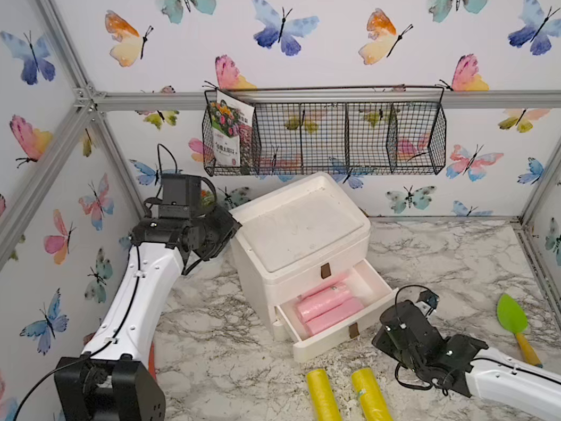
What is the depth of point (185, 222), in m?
0.597
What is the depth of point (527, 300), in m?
1.049
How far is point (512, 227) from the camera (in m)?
1.215
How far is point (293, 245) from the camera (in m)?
0.850
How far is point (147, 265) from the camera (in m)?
0.538
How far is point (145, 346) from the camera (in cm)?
48.9
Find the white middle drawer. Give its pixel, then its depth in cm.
(316, 319), 88.0 cm
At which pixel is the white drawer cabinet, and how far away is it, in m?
(301, 248), 0.850 m
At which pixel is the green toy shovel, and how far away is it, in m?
(511, 314), 1.016 m
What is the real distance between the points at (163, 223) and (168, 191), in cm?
7.0
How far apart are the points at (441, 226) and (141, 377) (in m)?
0.990
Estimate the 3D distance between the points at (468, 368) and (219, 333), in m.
0.621
